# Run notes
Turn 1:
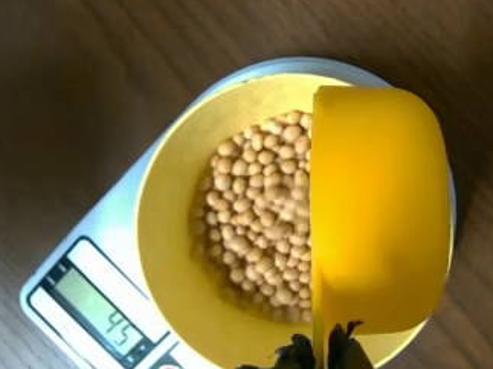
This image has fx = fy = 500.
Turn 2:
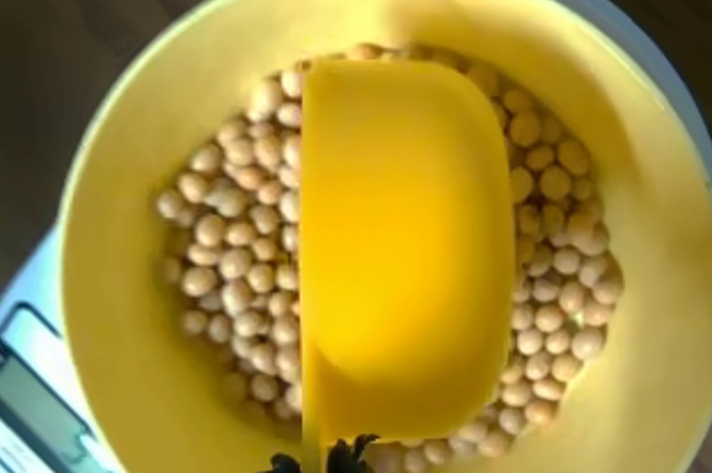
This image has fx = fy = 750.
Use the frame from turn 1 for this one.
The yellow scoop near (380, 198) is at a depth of 10.9 cm.
